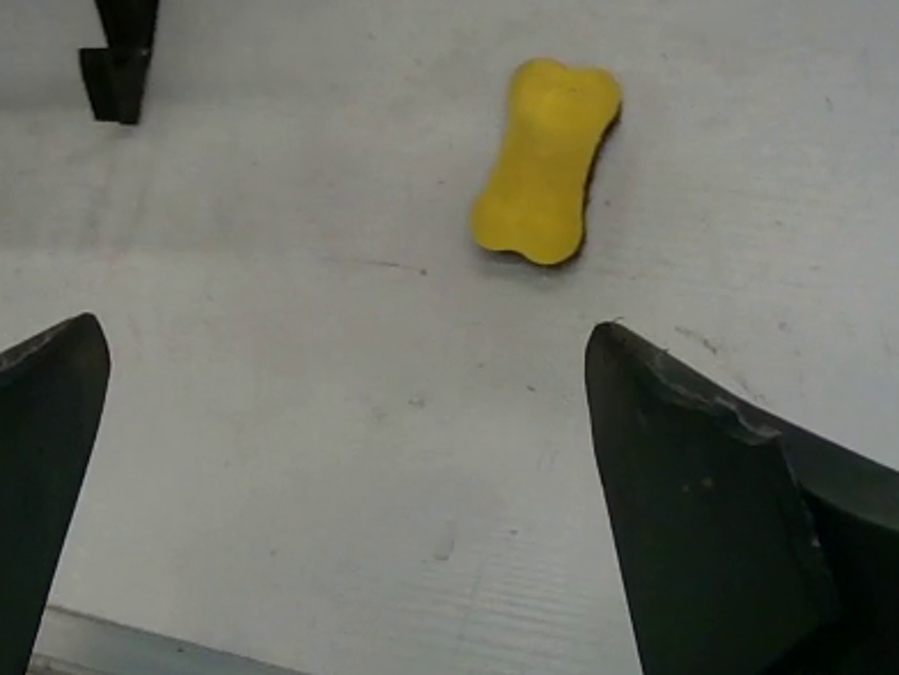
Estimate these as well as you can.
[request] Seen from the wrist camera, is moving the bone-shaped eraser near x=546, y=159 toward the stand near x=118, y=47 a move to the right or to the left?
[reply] left
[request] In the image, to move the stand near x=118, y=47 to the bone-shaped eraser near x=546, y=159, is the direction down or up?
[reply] down
